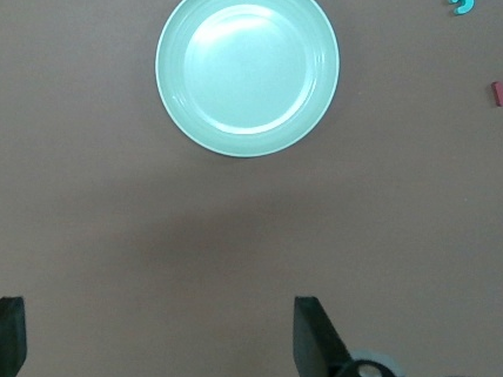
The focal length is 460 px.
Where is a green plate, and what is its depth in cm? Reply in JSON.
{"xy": [247, 67], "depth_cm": 50.9}
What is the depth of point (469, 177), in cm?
52.5
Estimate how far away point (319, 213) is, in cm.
53.5
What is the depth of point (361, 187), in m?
0.530
